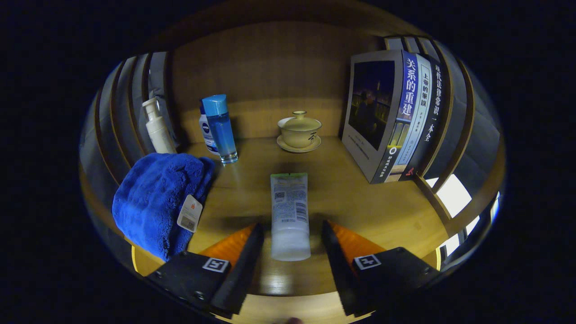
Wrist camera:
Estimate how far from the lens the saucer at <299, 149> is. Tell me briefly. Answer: 11.9 inches or so.
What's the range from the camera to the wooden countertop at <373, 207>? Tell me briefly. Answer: 7.6 inches from the camera.
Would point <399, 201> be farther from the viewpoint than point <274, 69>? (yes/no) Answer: no
